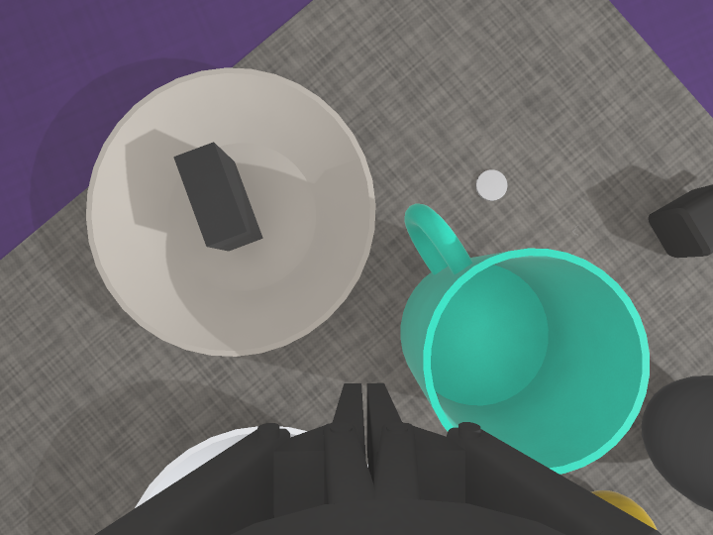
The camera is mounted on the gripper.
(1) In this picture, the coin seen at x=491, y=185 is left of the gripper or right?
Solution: Right, as far as I can tell.
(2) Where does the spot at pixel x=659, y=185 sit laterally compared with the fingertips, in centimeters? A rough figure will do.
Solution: 18 cm right to line up with the spot at pixel x=659, y=185.
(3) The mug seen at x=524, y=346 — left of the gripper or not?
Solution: No
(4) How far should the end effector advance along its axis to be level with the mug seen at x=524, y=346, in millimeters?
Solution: 107 mm more.
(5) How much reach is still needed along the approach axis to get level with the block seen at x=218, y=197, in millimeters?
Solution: The block seen at x=218, y=197: 77 mm.
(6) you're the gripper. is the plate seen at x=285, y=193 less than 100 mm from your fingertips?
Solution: No
